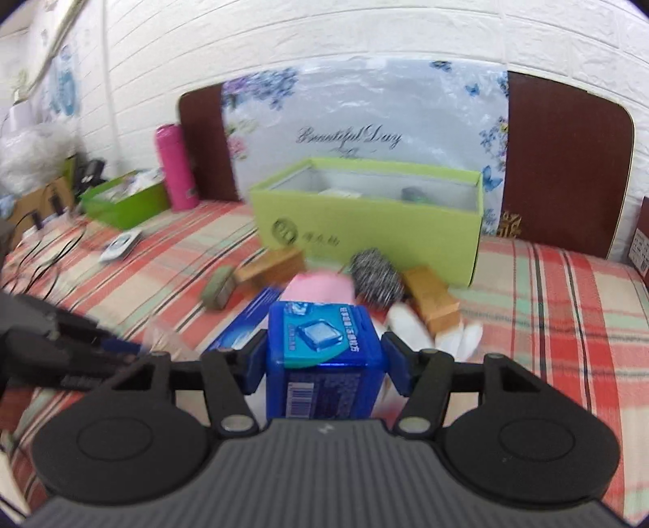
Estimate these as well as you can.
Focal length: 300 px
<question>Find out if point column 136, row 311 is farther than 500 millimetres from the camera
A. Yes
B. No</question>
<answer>B</answer>
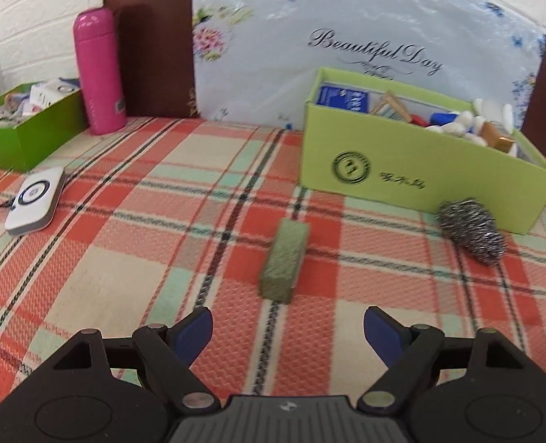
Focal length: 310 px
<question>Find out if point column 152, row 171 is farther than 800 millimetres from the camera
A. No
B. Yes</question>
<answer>A</answer>
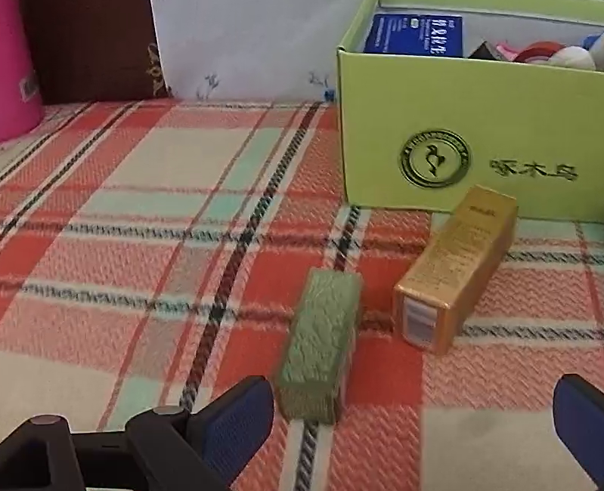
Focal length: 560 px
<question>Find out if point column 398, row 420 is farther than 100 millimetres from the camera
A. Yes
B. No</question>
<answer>A</answer>
